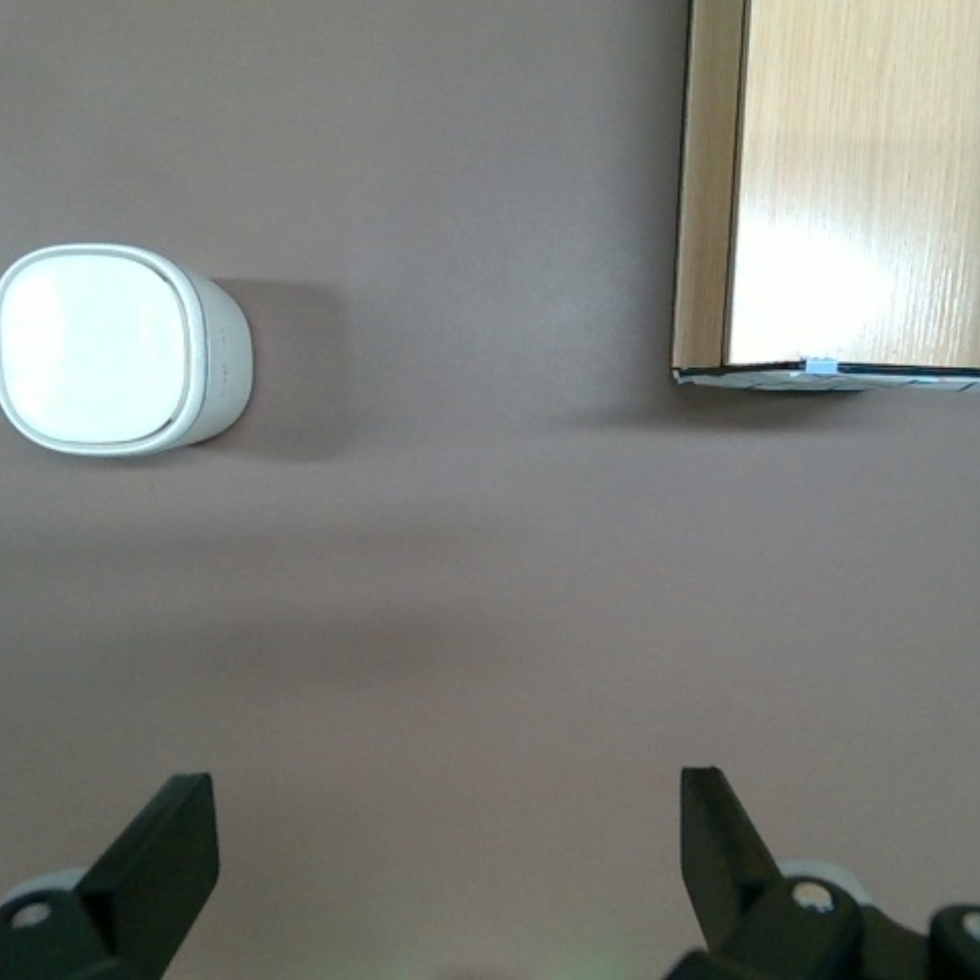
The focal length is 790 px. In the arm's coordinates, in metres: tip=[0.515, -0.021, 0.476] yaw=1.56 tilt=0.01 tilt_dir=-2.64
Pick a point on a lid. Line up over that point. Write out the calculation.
Lid: at (90, 325)
Spot straight below the gripper: (498, 484)
Error right in the picture ≈ -0.246 m
Error up in the picture ≈ 0.120 m
Picture right, in the arm's axes = (cos(yaw), sin(yaw)) = (cos(1.56), sin(1.56)) = (0.011, 1.000)
Picture up, in the arm's axes = (-sin(yaw), cos(yaw)) = (-1.000, 0.011)
Move = error right × picture right + error up × picture up = -0.246 × (0.011, 1.000) + 0.120 × (-1.000, 0.011) = (-0.123, -0.245) m
New position = tip + move = (0.515, -0.021) + (-0.123, -0.245) = (0.392, -0.266) m
Length of the move = √((-0.123)² + (-0.245)²) = 0.274 m
Lined up to begin with (within 0.02 m)? 0.274 ≥ 0.02, so no
